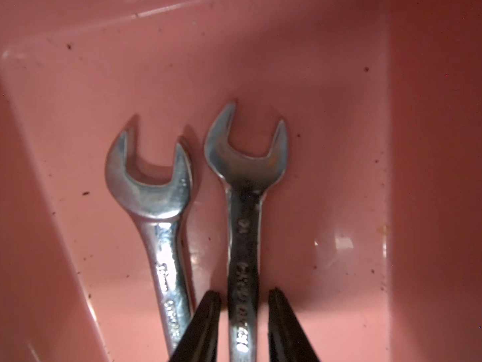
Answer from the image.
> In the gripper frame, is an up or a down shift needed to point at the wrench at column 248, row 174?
You'd move up.
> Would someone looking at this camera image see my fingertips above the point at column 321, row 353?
Yes.
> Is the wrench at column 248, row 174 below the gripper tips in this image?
No.
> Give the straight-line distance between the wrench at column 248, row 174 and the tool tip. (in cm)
5 cm in a straight line.
